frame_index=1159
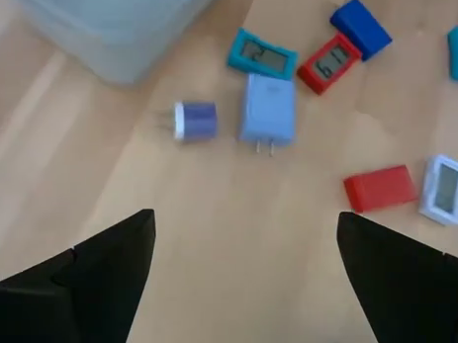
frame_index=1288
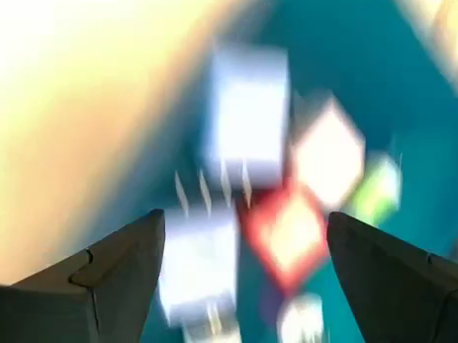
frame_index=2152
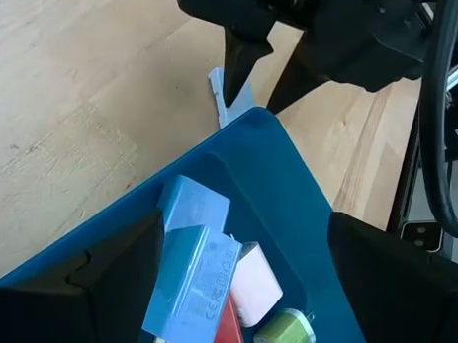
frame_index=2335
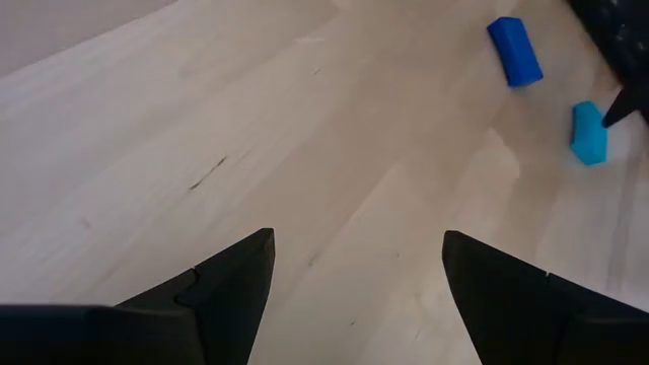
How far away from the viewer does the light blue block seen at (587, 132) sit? about 339 mm
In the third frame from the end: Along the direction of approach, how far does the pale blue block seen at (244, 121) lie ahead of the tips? about 67 mm
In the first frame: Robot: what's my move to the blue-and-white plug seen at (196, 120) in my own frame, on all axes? left 26 mm, up 4 mm, forward 162 mm
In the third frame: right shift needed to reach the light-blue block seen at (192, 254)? no
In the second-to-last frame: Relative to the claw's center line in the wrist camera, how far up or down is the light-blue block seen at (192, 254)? down 36 mm
